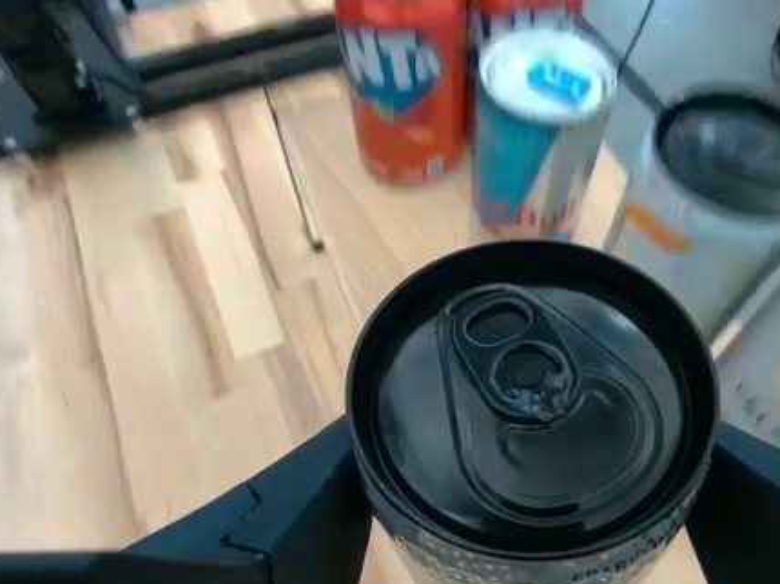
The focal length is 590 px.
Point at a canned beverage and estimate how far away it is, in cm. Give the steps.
Pixel: (530, 379)
Opposite edges: (354, 447), (710, 447)
Size in the image = 710 - 354 = 356 px
True size ≈ 5.0 cm
Depth = focal length × true size / size in the image = 590 × 5.0 / 356 = 8.3 cm
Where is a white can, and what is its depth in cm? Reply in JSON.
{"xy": [704, 229], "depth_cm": 16.7}
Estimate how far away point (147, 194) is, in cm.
54.1
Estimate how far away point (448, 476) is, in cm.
8.3
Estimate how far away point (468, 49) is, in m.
0.304
